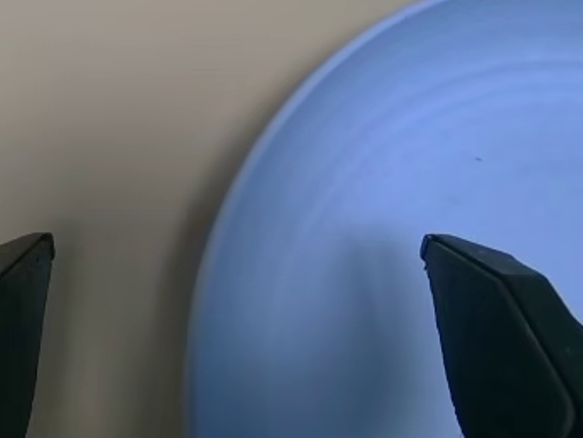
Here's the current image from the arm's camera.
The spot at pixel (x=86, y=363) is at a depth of 147 millimeters.
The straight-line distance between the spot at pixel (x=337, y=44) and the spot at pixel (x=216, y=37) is 32 millimeters.
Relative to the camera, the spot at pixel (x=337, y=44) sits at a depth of 178 millimeters.
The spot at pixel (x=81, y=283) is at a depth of 151 millimeters.
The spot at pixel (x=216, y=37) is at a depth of 173 millimeters.
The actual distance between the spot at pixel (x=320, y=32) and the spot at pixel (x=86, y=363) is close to 104 millimeters.
